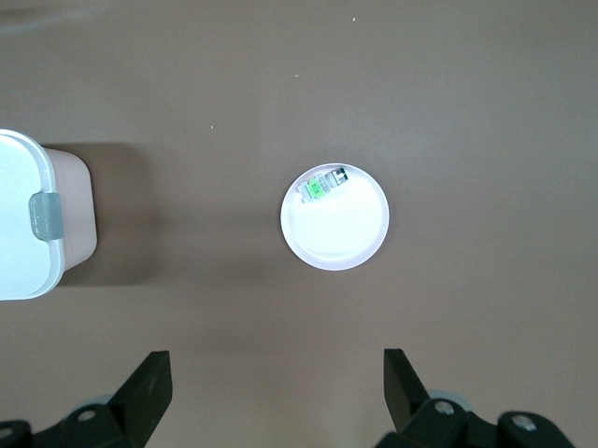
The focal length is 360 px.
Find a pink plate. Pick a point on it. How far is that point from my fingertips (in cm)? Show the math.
Where the fingertips would meet: pixel (277, 356), depth ≈ 16.4 cm
Pink plate: pixel (335, 217), depth ≈ 63.1 cm
Forward = object depth − fingertip depth = 63.1 − 16.4 = 46.7 cm
Right of the fingertips ≈ 7.1 cm
Down from the fingertips ≈ -7.3 cm
Distance = √(forward² + right² + down²) = √(46.7² + 7.1² + (-7.3)²) = 47.8 cm
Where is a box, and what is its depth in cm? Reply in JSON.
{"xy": [33, 224], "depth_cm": 49.1}
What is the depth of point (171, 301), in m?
0.67
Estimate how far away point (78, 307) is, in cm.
67.4
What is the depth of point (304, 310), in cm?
66.2
